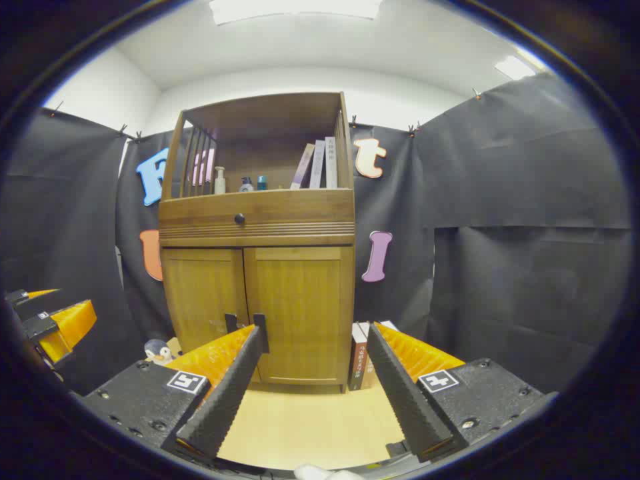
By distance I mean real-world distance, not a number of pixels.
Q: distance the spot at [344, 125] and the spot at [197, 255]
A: About 60.1 centimeters, straight-line.
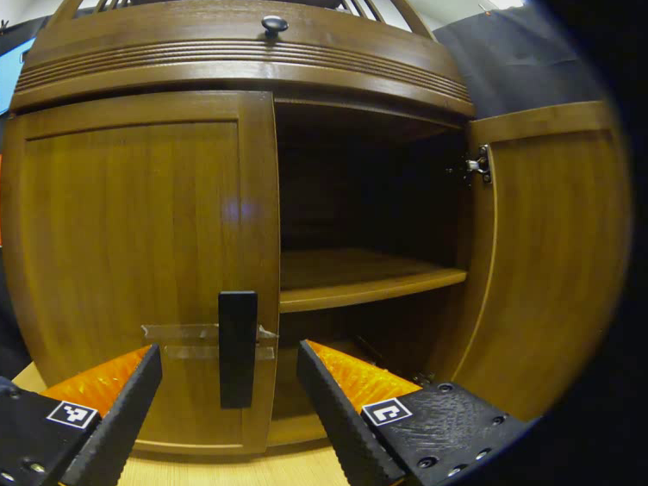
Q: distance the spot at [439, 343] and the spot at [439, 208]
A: About 21.6 centimeters, straight-line.
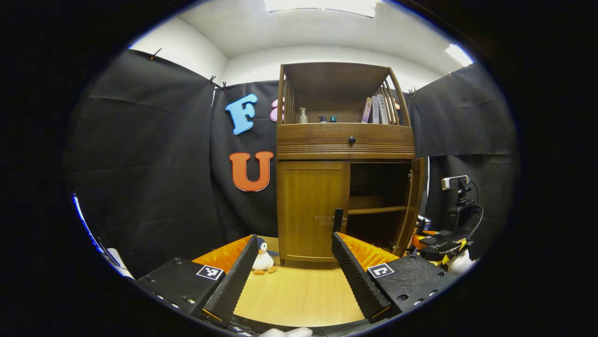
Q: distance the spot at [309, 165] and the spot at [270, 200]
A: About 47.7 centimeters, straight-line.
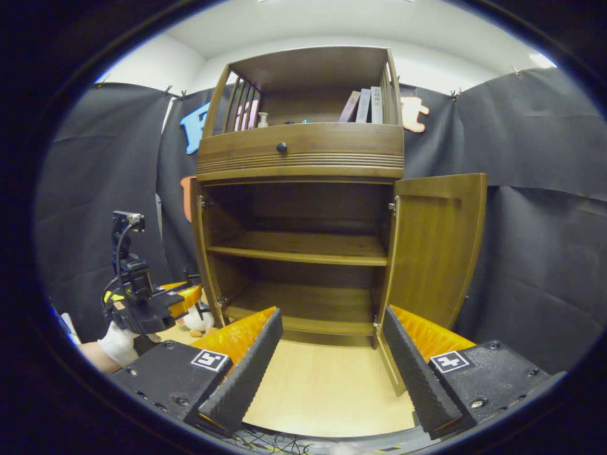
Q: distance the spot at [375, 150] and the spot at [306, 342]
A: About 71.5 centimeters, straight-line.
